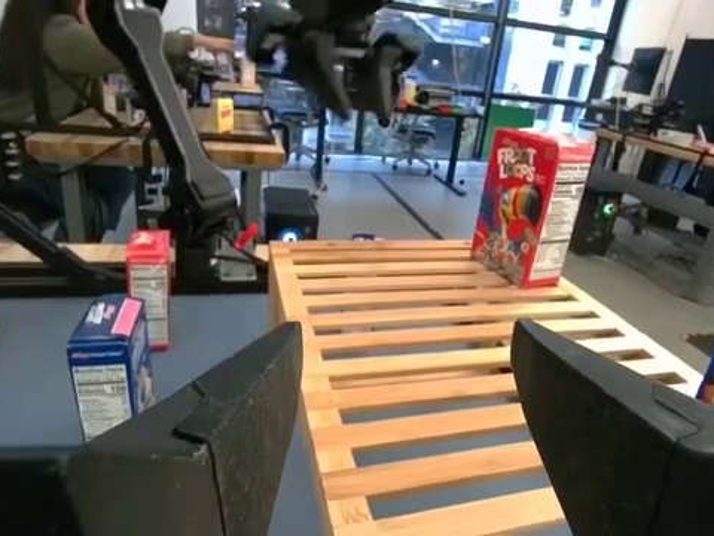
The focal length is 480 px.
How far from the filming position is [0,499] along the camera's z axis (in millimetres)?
36

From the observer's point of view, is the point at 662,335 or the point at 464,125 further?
the point at 464,125

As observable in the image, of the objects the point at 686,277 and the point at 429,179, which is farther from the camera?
the point at 429,179

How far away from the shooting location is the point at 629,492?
6.6 cm

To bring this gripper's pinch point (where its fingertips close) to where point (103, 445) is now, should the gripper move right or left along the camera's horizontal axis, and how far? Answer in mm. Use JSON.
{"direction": "left", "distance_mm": 45}

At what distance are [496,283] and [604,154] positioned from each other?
391.3 centimetres

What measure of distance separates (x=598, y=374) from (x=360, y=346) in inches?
9.08

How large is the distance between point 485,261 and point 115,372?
31.4cm

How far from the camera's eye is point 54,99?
163.5 cm

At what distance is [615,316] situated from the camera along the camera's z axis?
1.198 ft

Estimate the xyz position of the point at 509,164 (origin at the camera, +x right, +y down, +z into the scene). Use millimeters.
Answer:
(128, -86, 398)

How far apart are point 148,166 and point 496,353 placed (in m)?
1.49

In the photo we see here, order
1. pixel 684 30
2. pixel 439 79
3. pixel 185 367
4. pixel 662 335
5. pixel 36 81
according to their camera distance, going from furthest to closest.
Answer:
pixel 439 79 → pixel 684 30 → pixel 662 335 → pixel 36 81 → pixel 185 367

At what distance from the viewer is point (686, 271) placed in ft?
10.39

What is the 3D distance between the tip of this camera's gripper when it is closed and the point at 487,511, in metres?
0.13

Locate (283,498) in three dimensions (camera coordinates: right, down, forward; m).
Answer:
(-0.059, 0.185, 0.392)

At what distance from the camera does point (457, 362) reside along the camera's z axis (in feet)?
0.97

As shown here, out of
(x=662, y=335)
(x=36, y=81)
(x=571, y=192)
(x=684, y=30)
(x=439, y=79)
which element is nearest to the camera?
(x=571, y=192)

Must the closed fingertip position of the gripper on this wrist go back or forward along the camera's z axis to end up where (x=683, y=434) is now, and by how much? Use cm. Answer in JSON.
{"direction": "back", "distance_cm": 5.1}

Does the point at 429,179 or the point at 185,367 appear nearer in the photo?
the point at 185,367

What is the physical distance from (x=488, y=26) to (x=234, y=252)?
15.776ft

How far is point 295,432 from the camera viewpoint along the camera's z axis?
45.2 cm

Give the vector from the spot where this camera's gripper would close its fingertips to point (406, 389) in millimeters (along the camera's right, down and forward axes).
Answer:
(13, 49, 156)

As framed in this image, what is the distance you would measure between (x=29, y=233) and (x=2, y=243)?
20.3cm

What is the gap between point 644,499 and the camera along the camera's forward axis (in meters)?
0.06

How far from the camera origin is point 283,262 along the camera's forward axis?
1.342ft

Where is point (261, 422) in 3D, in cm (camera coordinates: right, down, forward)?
(-1.5, 2.5, 7.9)
